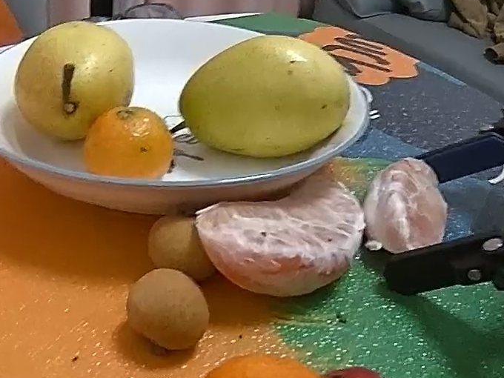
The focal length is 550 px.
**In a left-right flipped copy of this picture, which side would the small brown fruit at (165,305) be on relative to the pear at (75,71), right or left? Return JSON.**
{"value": "left"}

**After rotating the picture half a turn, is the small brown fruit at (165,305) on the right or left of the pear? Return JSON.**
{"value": "left"}

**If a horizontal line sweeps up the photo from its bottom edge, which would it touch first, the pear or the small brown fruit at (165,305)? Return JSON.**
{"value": "the small brown fruit"}

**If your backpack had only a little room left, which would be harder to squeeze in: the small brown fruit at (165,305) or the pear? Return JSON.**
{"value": "the pear"}

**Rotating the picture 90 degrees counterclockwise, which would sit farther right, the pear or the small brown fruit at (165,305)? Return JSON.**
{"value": "the small brown fruit"}

